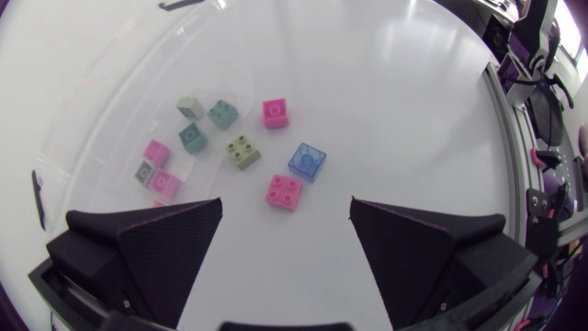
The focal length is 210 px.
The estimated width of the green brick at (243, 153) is 3.0 cm.
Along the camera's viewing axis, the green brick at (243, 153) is 24.4 cm out.
